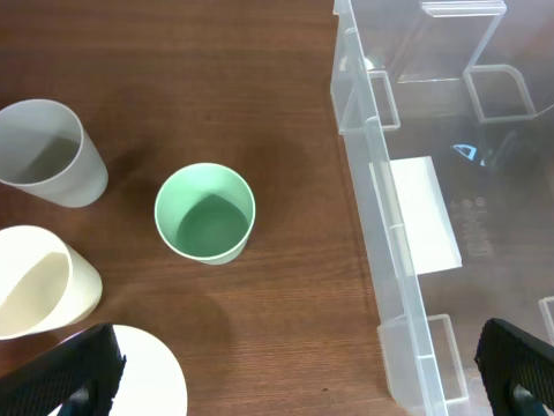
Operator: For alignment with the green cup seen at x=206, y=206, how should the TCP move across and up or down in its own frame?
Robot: 3.6 in left and 3.2 in down
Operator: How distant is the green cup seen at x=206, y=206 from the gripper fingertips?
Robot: approx 11.0 in
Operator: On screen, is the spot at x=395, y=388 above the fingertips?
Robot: no
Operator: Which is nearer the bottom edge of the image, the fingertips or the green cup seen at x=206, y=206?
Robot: the fingertips
